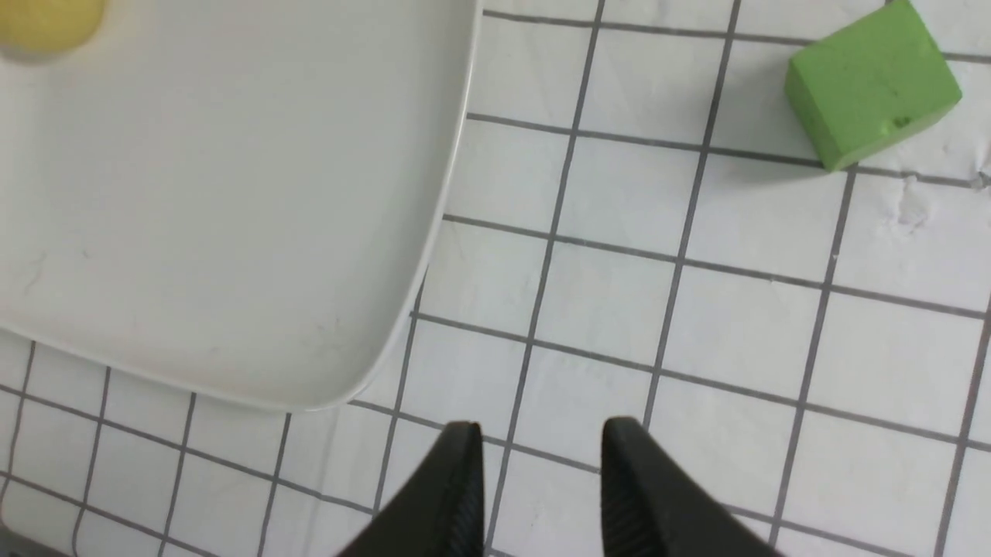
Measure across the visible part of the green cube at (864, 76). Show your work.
Physical size ≈ 3.6 cm
Endpoints: (840, 30), (898, 140)
Size in the image = √((898 − 840)² + (140 − 30)²) = 124 px
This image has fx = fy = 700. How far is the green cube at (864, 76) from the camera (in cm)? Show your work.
Depth = focal length × physical size ÷ size in the image = 700 × 3.6 ÷ 124 = 20.3 cm
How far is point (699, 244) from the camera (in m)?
0.250
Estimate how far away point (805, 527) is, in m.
0.237
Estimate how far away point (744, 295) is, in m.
0.244
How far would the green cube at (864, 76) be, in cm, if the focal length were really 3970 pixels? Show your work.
Depth = focal length × physical size ÷ size in the image = 3970 × 3.6 ÷ 124 = 115.3 cm
